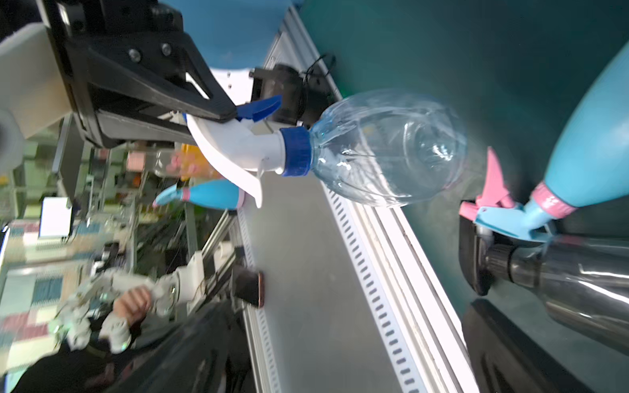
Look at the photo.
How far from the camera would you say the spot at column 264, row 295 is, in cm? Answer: approx. 70.4 centimeters
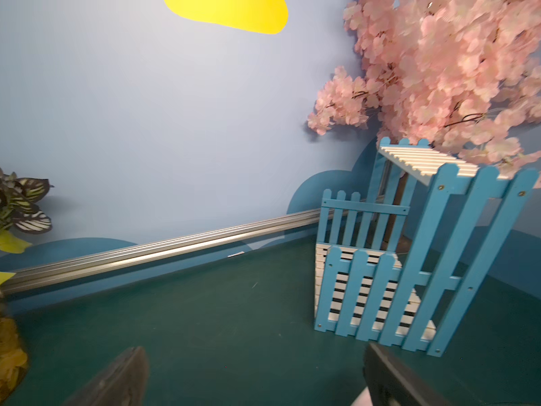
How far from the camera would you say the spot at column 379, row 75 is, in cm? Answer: approx. 59.2 centimeters
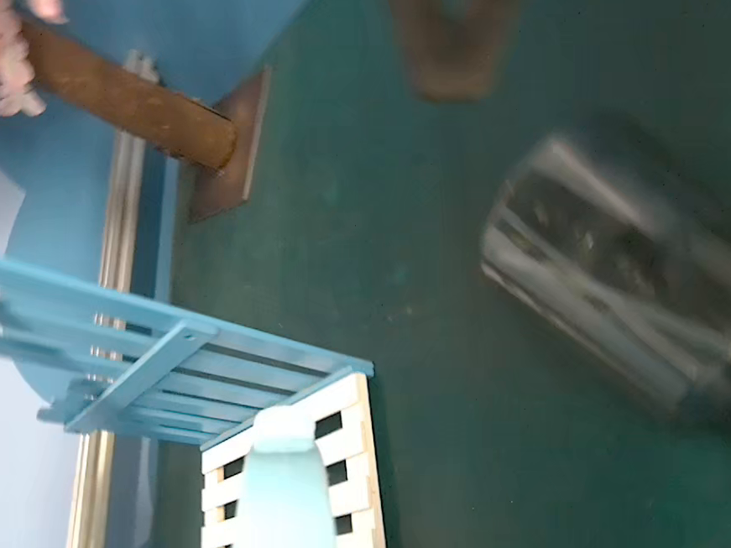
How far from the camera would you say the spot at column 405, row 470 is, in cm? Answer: approx. 33.9 centimeters
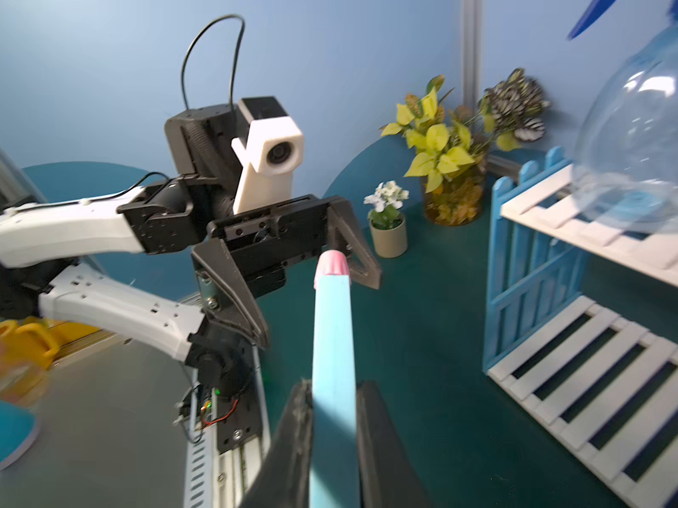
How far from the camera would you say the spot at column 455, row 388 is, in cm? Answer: approx. 44.6 centimeters
